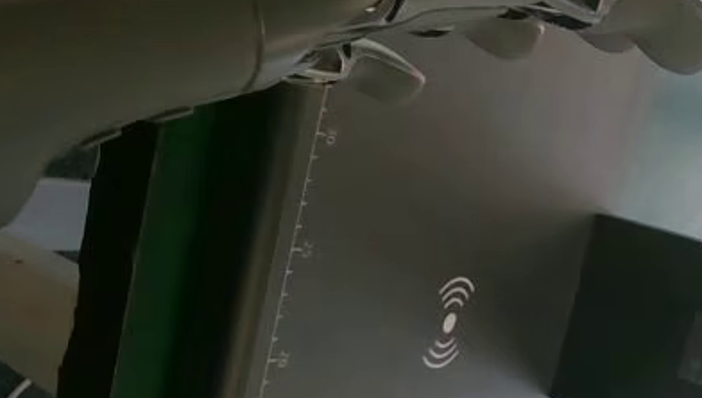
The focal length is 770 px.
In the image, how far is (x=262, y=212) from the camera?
314 mm

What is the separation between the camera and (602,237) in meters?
0.552

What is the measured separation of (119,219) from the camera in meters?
0.316

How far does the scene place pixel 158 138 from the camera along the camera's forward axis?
0.306 m

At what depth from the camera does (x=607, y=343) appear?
536 millimetres

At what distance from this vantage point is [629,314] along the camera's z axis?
52.8 cm

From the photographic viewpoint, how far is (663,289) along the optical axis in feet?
1.685

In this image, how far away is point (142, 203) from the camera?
30.9cm
